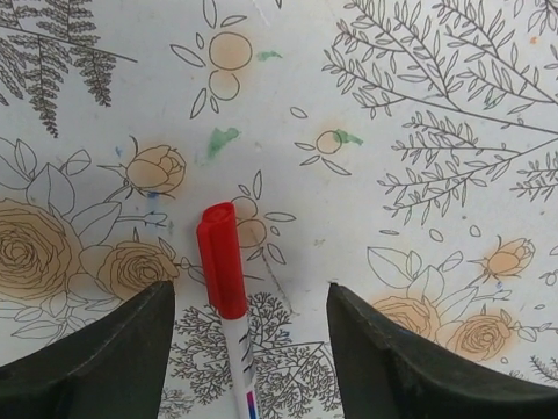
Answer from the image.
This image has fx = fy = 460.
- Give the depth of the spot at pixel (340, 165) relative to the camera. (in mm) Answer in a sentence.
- In camera coordinates, the spot at pixel (340, 165) has a depth of 158 millimeters.
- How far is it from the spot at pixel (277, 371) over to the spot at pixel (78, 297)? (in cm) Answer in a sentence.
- The distance separating the spot at pixel (277, 371) and the spot at pixel (78, 297) is roughly 8.6 centimeters.
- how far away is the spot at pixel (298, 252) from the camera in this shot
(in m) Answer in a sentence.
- The range from the camera to the spot at pixel (298, 252) is 0.168 meters.
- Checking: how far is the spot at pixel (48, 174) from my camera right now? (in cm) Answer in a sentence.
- The distance between the lens and the spot at pixel (48, 174) is 14.4 centimeters.
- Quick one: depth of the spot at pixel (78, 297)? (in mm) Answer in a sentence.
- The spot at pixel (78, 297) appears at a camera distance of 162 millimeters.
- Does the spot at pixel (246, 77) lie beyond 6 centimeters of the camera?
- yes
